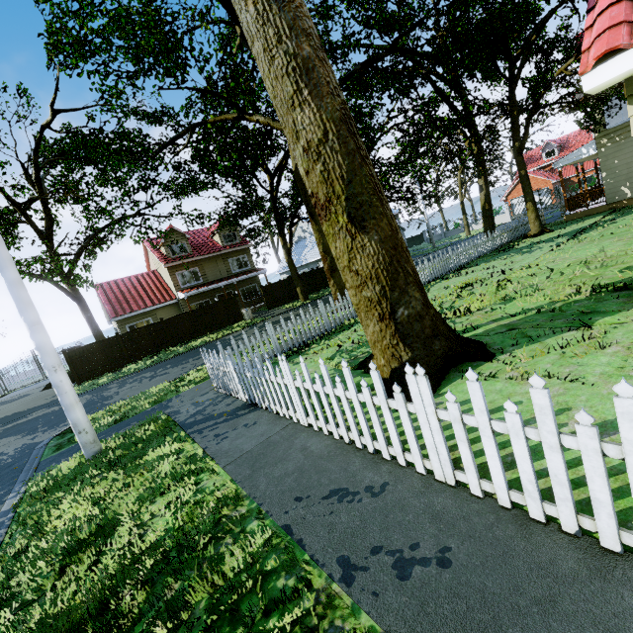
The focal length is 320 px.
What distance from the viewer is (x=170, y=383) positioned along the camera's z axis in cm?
1105

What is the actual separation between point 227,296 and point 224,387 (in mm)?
23901

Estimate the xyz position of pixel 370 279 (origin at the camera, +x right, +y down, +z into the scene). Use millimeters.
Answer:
(785, -540, 4609)

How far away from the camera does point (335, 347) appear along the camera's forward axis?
823 centimetres

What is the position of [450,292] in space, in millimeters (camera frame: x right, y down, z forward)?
(4109, -743, 9703)

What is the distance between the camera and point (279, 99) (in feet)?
14.9

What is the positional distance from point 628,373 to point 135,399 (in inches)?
453

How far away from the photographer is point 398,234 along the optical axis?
4.66m

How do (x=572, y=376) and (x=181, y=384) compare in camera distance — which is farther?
(x=181, y=384)

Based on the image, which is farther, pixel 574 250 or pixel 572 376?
pixel 574 250

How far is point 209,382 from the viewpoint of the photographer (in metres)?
9.43

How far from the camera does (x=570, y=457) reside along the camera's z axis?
103 inches

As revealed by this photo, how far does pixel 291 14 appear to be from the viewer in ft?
13.9

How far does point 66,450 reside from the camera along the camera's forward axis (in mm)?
7594

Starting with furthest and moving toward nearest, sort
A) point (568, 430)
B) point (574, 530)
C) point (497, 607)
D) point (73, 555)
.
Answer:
1. point (73, 555)
2. point (568, 430)
3. point (574, 530)
4. point (497, 607)

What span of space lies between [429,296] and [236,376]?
7.00 m

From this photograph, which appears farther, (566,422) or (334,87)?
(334,87)

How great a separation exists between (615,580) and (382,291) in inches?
136

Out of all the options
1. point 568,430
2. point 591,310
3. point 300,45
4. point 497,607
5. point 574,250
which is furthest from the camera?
point 574,250

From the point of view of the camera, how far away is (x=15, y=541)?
13.9ft

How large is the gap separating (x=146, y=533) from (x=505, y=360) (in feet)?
16.4

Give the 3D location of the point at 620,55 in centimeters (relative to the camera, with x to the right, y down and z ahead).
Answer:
(356, -305, 370)

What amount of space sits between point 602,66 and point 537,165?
193ft
